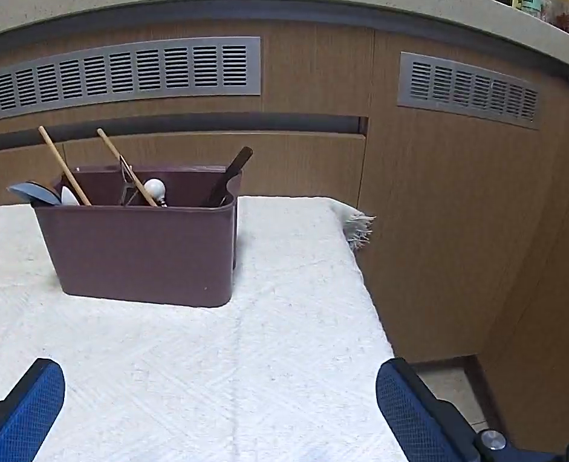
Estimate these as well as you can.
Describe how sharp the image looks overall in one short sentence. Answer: The image is a little soft, but the main objects are easy to make out.
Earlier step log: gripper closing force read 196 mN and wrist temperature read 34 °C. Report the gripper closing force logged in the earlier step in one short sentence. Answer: The gripper closing force was 196 mN.
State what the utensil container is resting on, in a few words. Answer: A white cloth-covered surface
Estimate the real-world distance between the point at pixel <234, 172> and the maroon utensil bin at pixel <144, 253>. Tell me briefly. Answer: I'd say 108 millimetres.
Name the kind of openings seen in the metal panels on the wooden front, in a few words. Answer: Rows of horizontal slots
